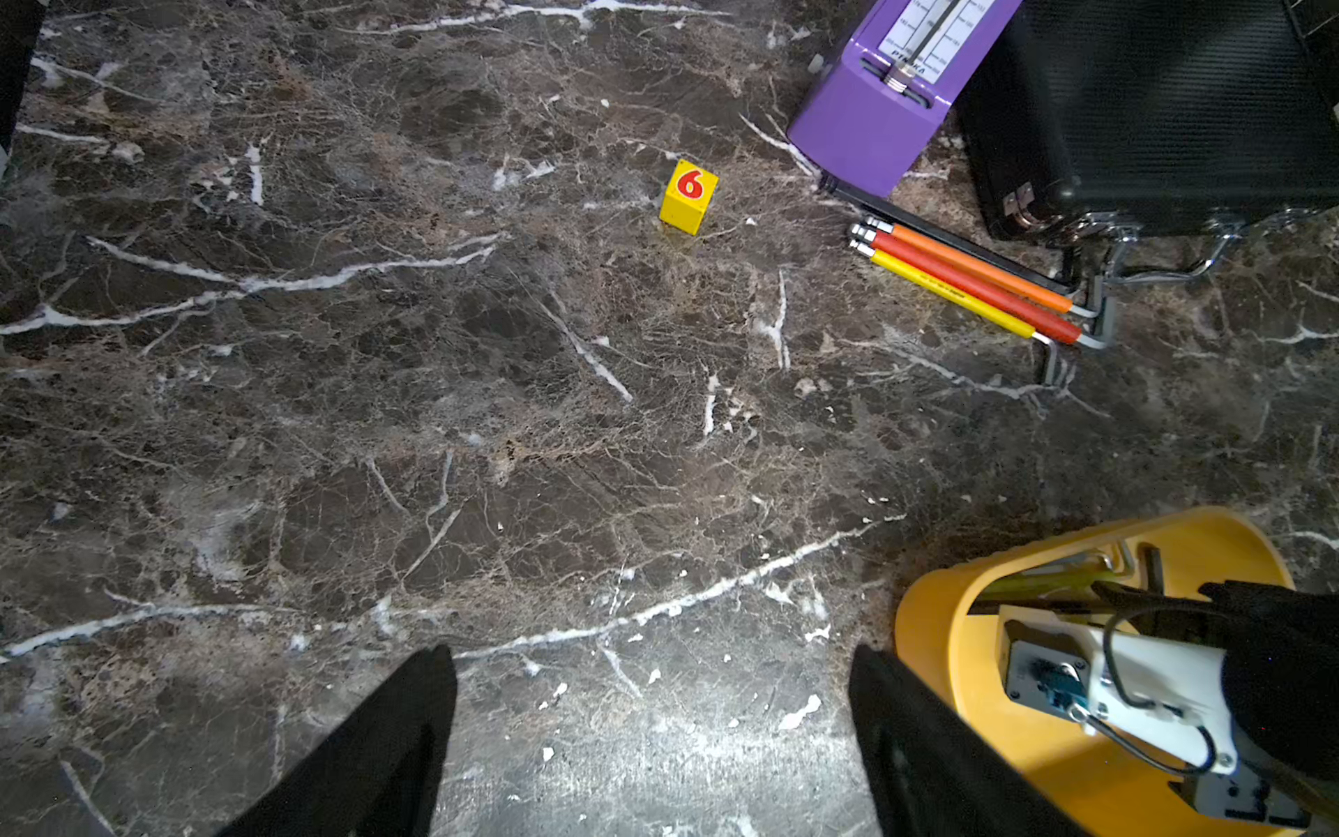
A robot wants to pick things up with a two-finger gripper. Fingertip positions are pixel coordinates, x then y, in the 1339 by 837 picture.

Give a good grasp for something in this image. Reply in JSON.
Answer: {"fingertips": [[652, 190], [717, 220]]}

